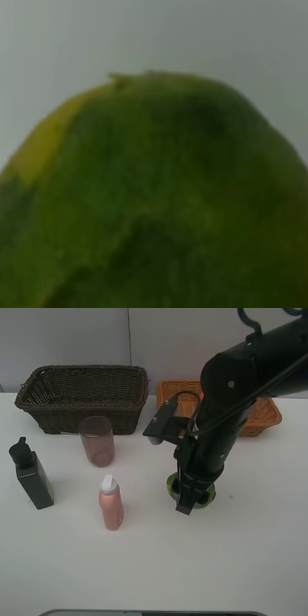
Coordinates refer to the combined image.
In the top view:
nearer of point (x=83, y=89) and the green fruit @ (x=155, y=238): The green fruit @ (x=155, y=238)
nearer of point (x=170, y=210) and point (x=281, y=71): Point (x=170, y=210)
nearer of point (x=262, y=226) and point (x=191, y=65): Point (x=262, y=226)
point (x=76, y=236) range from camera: 88 millimeters
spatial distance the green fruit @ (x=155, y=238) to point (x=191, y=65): 103 millimeters
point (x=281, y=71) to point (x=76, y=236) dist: 111 millimeters
